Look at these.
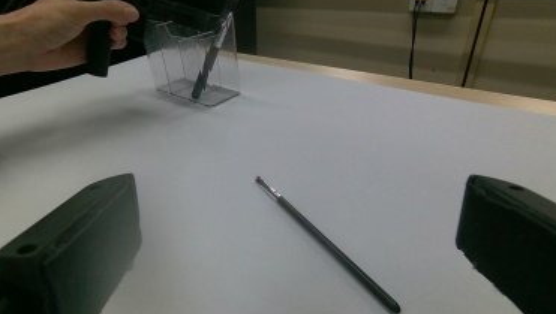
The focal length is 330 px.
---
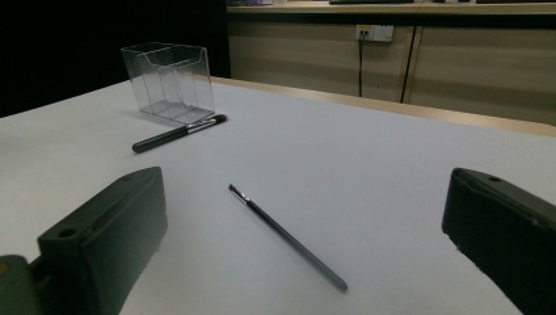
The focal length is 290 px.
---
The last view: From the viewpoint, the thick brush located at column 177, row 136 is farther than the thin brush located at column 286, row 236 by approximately 15.9 centimetres.
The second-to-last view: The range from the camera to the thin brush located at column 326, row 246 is 21.3 centimetres.
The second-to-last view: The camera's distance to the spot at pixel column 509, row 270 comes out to 7.6 centimetres.
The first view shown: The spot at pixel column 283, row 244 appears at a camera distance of 21.8 centimetres.
